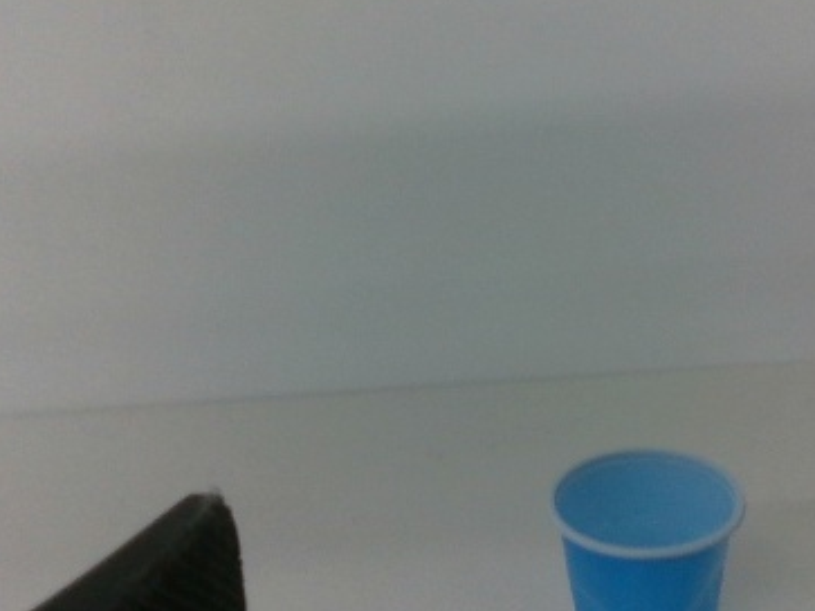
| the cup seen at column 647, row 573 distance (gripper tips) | 9.4 in |
